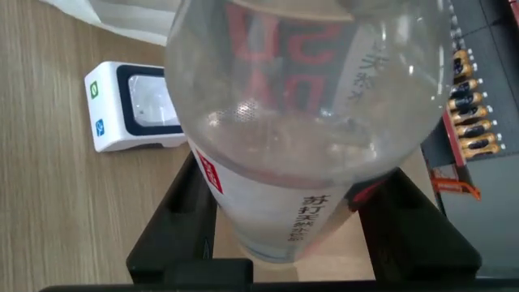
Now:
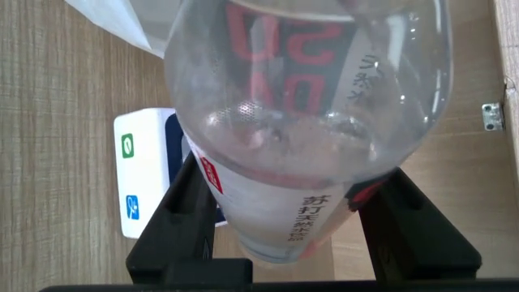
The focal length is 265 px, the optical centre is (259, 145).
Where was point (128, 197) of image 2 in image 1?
[97, 123]
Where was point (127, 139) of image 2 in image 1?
[94, 85]
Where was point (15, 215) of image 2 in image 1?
[22, 130]
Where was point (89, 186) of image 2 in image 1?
[70, 119]
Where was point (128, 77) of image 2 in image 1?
[94, 53]
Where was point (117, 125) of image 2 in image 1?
[87, 81]
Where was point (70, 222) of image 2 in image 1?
[58, 140]
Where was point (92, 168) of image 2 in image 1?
[71, 108]
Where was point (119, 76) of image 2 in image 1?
[87, 52]
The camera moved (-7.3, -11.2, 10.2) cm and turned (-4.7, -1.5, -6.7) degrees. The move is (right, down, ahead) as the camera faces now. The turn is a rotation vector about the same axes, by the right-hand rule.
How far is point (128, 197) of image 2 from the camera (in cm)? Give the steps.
Match in image 1: (97, 123)
Lens distortion: small
With the camera's turn undone = (97, 123) rotated by (4.7, 1.5, 6.7) degrees = (109, 83)
Parallax in y = 83 - 197 = -114 px
Pixels from centre = 83 - 145 = -62 px
Depth = (focal length · move down - pixels from centre · move ahead) / parallax = (265 · (-11.2) - (-62) · 10.2) / (-114) = (-2968 - (-632.4)) / (-114) = -2335.6 / (-114) = 20.5 cm
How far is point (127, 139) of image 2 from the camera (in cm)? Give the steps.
Match in image 1: (94, 85)
Lens distortion: small
With the camera's turn undone = (94, 85) rotated by (4.7, 1.5, 6.7) degrees = (109, 44)
Parallax in y = 44 - 139 = -95 px
Pixels from centre = 44 - 145 = -101 px
Depth = (focal length · move down - pixels from centre · move ahead) / parallax = (265 · (-11.2) - (-101) · 10.2) / (-95) = (-2968 - (-1030.2)) / (-95) = -1937.8 / (-95) = 20.4 cm
